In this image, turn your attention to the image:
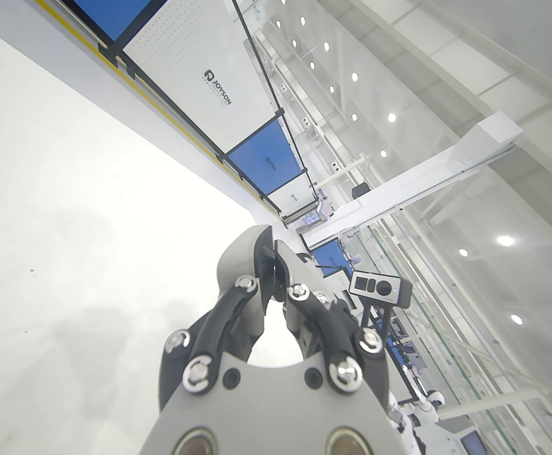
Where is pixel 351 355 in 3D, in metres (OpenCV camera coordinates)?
(0.026, 0.037, 0.064)

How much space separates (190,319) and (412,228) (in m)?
5.190

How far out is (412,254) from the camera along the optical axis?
4.556 m

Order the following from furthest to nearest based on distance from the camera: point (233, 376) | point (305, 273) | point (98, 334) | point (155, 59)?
point (155, 59) → point (98, 334) → point (305, 273) → point (233, 376)

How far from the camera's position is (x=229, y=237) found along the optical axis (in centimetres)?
54.4

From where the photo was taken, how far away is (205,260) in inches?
15.57

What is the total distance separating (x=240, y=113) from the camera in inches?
79.17

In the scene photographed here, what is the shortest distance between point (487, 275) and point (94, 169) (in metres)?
4.993

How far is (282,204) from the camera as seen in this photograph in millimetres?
3881

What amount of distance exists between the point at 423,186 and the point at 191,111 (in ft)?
9.831

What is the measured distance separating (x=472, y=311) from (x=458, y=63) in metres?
4.192

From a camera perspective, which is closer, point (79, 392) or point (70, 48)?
point (79, 392)

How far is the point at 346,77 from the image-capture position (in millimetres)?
4118

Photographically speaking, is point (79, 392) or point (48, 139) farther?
point (48, 139)

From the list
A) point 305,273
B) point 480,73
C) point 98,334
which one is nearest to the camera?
point 305,273

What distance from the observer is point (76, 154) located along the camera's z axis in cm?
24.6

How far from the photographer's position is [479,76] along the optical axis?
214.5 centimetres

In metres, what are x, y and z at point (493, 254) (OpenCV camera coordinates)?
(3.542, 0.207, 2.994)

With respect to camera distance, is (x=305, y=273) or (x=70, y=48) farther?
(x=70, y=48)

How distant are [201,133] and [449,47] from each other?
3.277m

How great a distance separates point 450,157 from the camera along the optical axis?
2.508m

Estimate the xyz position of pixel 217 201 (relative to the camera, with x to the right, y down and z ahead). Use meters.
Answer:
(-0.152, -0.111, 0.565)

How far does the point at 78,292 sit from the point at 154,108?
190.1 cm
